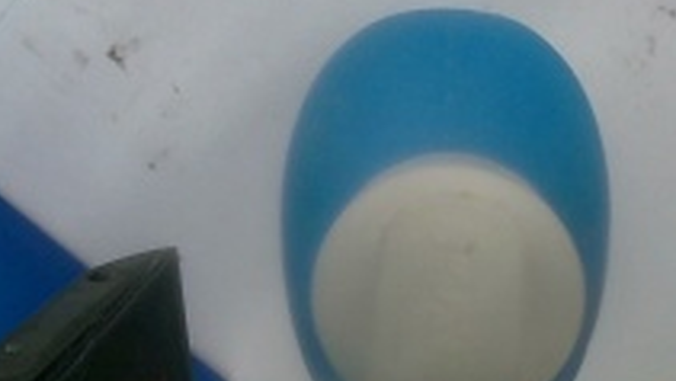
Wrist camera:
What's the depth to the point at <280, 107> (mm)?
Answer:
I'd estimate 263 mm.
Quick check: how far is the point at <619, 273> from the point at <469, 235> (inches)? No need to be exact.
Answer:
The distance is about 9 in.
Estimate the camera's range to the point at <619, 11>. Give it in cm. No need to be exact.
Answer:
It's roughly 24 cm from the lens.
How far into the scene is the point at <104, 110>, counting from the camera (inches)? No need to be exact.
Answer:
I'd say 11 in.
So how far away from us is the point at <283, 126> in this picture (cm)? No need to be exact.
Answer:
26 cm, roughly.
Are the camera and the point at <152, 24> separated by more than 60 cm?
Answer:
no
